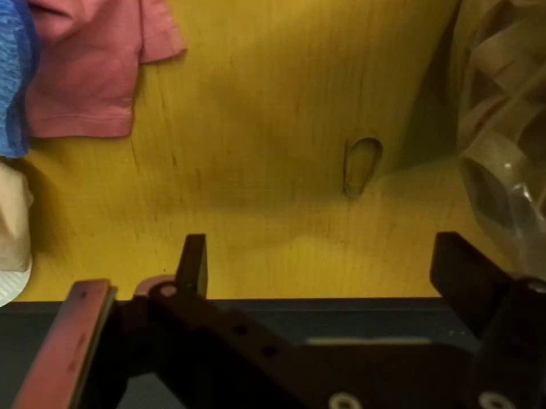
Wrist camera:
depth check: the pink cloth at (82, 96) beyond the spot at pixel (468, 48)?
yes
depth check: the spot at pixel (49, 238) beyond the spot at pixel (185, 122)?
yes
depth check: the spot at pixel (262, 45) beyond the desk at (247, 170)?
no
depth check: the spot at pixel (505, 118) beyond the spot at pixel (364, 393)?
yes
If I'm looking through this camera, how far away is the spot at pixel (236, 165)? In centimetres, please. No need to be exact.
around 32 centimeters
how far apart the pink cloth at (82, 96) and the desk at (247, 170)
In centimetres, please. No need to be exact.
around 13 centimeters
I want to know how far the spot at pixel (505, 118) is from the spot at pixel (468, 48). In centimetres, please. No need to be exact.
around 5 centimeters
